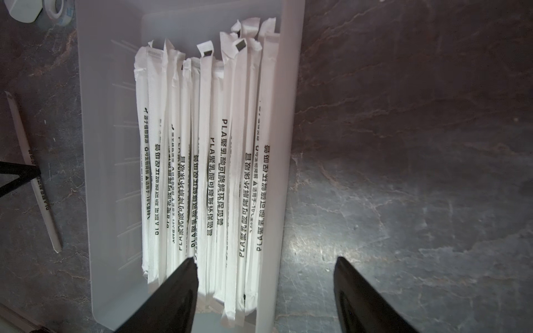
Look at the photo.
Operator: How far must the end effector move forward until its tips are level with the tape roll at (62, 16)? No need to be exact.
Robot: 0.22 m.
Operator: The translucent storage box at (117, 24): how far in front of the fingers, along the direction the hand points? No need to be exact.
Robot: 0.15 m.
Operator: how far left right up down to get on the translucent storage box at (117, 24)
No need to be exact.
Robot: Left: 0.14 m / up: 0.12 m.
Operator: From the wrist camera, does the tape roll at (62, 16) show up left or right of the gripper?
Robot: Left.
Operator: Based on the wrist camera, what up or down move of the end effector aligns it with the tape roll at (62, 16)? No need to be exact.
Robot: Up: 0.14 m.
